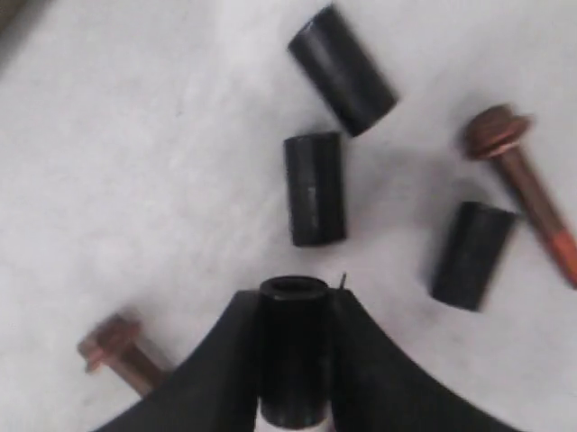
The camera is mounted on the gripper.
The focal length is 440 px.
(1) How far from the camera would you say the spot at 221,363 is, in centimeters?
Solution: Approximately 8.0 cm.
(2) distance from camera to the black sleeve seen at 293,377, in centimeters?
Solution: Roughly 10.2 cm.
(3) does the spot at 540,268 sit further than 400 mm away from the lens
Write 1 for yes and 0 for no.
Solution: 0
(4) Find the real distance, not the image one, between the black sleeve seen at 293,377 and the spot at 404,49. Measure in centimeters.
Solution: Roughly 12.0 cm.
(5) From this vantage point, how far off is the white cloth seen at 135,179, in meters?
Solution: Close to 0.157 m.
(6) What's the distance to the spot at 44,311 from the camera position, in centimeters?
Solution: It's roughly 15.8 cm from the lens.
